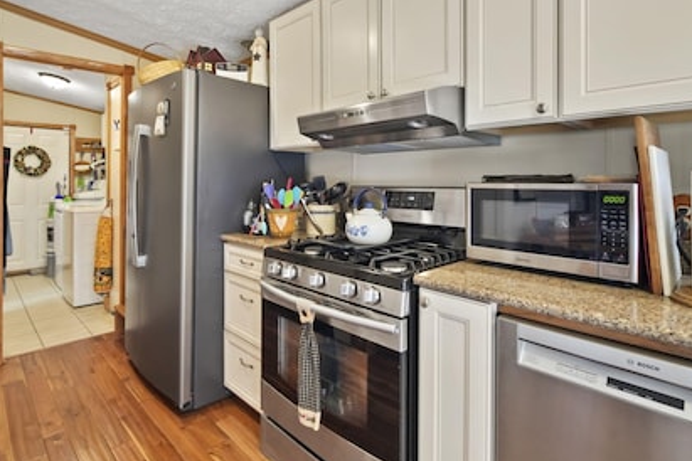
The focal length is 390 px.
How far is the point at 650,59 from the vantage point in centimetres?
107

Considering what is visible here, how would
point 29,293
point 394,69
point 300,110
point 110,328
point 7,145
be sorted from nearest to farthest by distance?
1. point 394,69
2. point 300,110
3. point 110,328
4. point 29,293
5. point 7,145

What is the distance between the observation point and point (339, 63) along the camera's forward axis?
184cm

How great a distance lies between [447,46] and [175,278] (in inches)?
66.8

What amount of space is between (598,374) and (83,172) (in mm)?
6192

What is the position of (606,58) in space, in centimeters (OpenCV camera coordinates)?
(77, -52, 114)

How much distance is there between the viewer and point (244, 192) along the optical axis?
220 cm

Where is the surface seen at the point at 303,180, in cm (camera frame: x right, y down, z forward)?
(-28, -34, 255)

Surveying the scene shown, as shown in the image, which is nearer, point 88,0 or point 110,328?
point 88,0

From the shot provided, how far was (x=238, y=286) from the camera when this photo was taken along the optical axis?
2072 mm

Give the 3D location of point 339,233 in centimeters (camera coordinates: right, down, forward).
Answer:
(-4, -1, 217)

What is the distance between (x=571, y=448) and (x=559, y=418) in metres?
0.07

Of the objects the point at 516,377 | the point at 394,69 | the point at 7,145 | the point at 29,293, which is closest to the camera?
the point at 516,377

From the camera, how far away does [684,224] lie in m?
1.26

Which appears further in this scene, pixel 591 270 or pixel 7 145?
pixel 7 145

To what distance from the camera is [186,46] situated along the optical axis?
2853 mm

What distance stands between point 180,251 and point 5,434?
117 cm

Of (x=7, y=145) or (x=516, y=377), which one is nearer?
(x=516, y=377)

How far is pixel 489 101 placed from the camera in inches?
54.9

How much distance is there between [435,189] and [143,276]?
68.6 inches

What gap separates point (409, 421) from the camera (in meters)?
1.33

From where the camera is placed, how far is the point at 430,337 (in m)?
1.26

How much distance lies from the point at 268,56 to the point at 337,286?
1.64 meters
